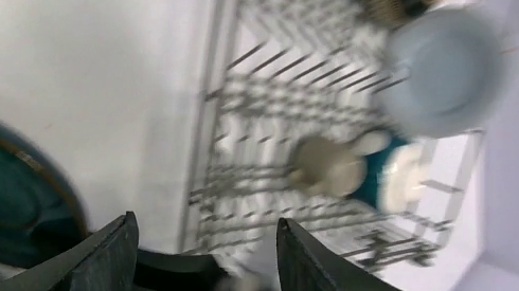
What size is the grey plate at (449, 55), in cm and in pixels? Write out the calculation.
True span ≈ 14.4 cm
Edge pixels: (442, 8), (442, 137)
Apparent span = 137 − 8 = 129 px
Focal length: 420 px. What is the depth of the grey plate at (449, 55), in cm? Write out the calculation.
Depth = focal length × true span ÷ apparent span = 420 × 14.4 ÷ 129 = 46.9 cm
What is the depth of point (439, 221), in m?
0.779
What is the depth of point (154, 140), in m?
0.368
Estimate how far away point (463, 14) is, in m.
0.448
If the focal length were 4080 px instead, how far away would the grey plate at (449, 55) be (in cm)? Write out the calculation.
Depth = focal length × true span ÷ apparent span = 4080 × 14.4 ÷ 129 = 455.4 cm
